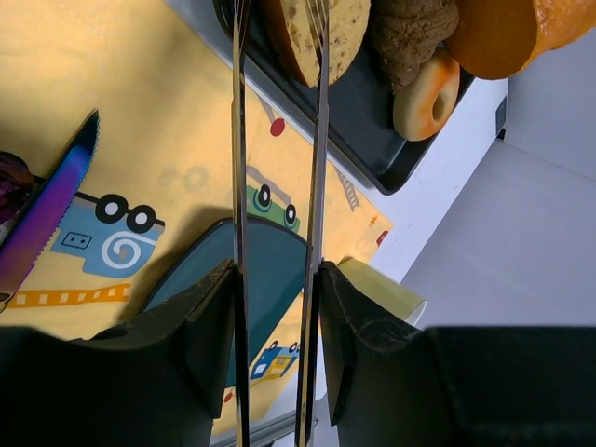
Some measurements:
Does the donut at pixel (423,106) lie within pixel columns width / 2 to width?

yes

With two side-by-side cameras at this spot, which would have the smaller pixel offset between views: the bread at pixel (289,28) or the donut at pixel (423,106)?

the donut

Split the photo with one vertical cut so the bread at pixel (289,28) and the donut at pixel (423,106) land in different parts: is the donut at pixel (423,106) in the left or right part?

right

